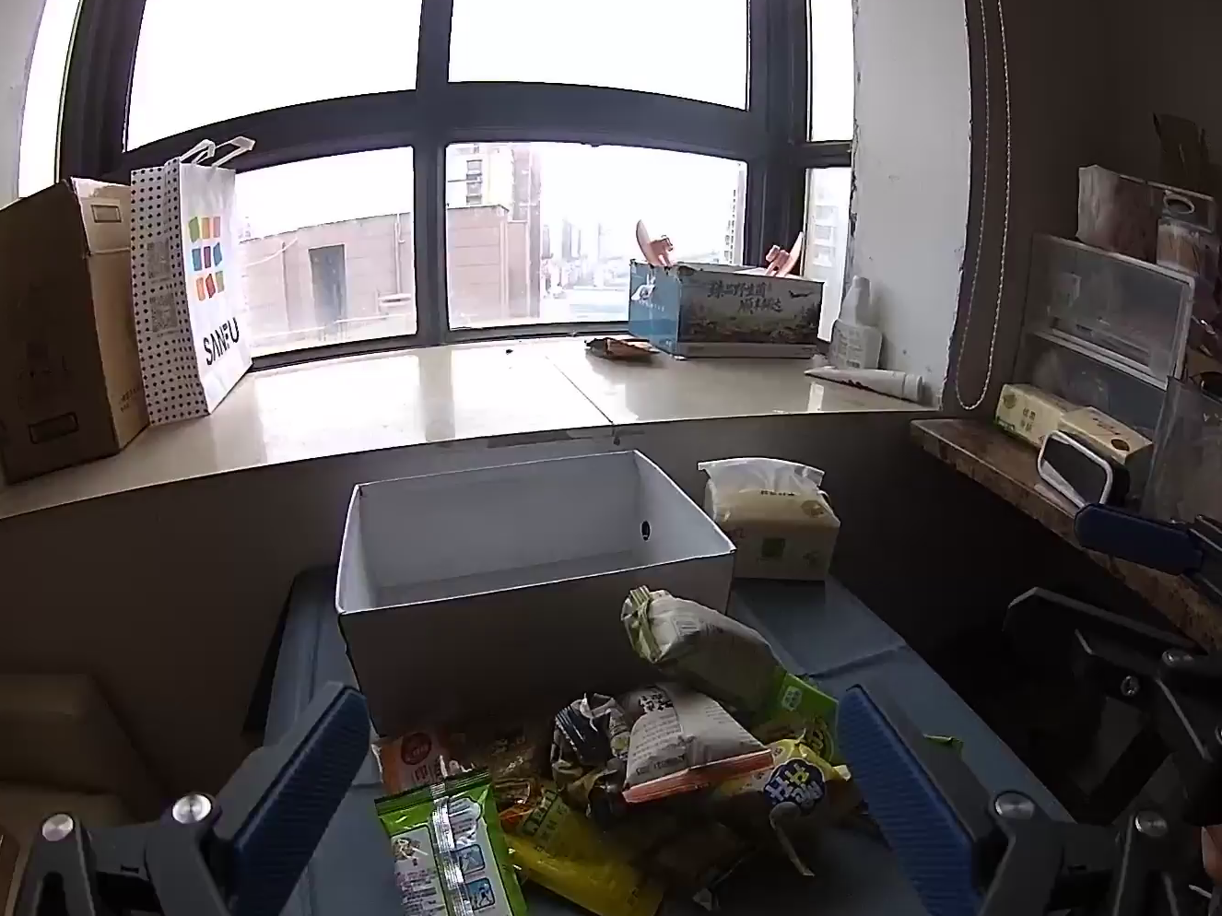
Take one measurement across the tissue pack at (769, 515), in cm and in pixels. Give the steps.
Real size ≈ 12.9 cm
Endpoints: (769, 458), (769, 579)
Size in pixels = 579 − 458 = 121 px
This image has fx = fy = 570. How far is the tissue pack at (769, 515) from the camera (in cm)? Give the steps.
Distance from the camera = focal length × real size ÷ size in pixels = 570 × 12.9 ÷ 121 = 60.8 cm
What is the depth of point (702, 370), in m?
0.875
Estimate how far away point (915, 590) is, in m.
0.964
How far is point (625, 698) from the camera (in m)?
0.359
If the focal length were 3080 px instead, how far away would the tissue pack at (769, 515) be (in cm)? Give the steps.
Distance from the camera = focal length × real size ÷ size in pixels = 3080 × 12.9 ÷ 121 = 328.4 cm
